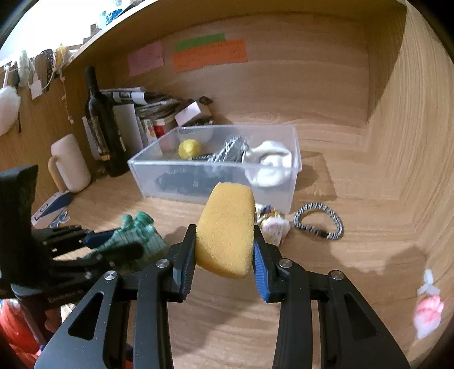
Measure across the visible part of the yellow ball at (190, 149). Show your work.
Real span ≈ 5.0 cm
Edges: (178, 149), (201, 149)
Span in the image = 201 - 178 = 23 px
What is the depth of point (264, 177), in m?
0.198
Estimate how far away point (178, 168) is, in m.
0.231
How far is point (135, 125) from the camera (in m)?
0.391
